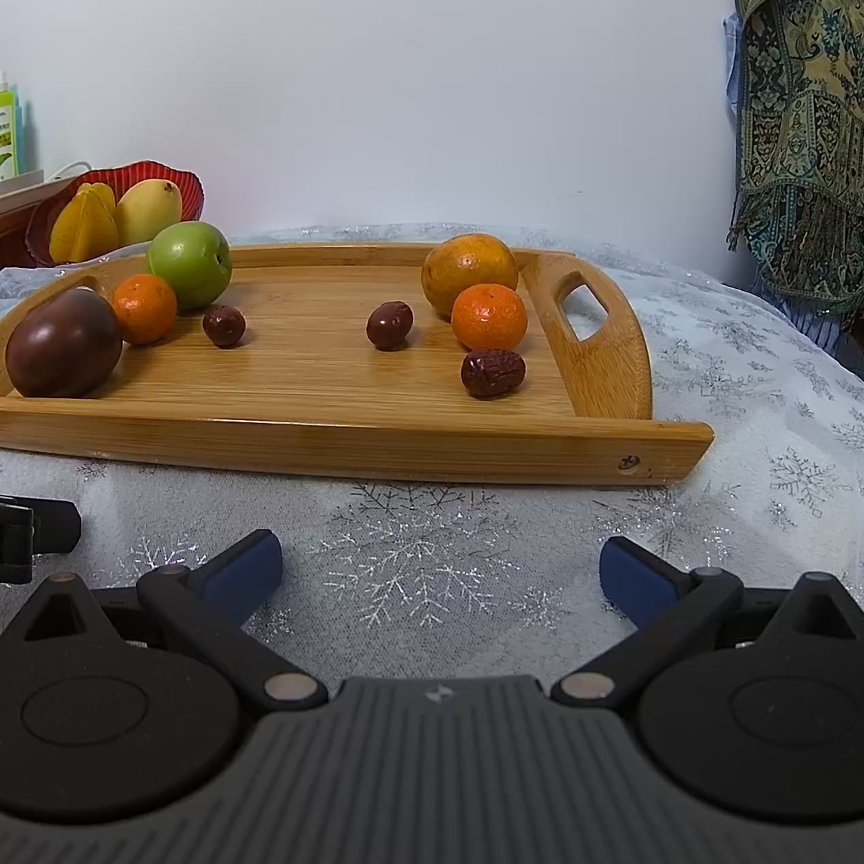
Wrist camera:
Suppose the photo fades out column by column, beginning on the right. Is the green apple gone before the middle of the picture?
no
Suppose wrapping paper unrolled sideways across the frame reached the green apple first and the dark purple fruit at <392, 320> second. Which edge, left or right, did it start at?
left
